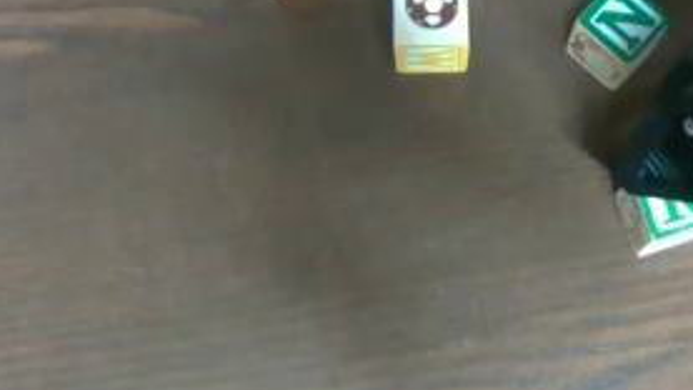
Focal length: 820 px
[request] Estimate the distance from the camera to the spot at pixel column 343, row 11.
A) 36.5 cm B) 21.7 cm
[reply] A) 36.5 cm
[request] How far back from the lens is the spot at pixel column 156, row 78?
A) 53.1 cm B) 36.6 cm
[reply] B) 36.6 cm
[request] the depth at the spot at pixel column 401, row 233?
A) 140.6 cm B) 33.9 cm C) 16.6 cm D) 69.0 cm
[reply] B) 33.9 cm
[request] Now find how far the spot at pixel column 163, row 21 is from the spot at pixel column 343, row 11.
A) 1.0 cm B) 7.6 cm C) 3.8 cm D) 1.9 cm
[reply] B) 7.6 cm
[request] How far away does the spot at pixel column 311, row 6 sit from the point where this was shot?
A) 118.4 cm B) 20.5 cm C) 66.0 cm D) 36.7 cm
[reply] D) 36.7 cm
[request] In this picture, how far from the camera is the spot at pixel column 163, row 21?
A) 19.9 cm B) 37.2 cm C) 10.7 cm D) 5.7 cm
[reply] B) 37.2 cm
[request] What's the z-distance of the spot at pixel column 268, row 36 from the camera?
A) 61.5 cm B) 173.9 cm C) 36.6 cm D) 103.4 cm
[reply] C) 36.6 cm
